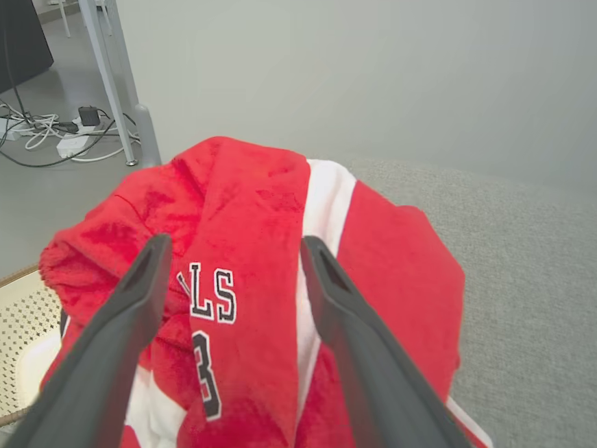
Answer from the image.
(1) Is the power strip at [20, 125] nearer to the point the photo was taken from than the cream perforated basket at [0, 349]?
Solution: no
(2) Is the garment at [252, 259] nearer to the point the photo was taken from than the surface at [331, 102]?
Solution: yes
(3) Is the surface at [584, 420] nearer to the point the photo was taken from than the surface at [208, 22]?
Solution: yes
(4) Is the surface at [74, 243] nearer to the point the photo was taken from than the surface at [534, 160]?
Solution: yes
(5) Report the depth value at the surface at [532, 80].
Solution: 54.2 cm
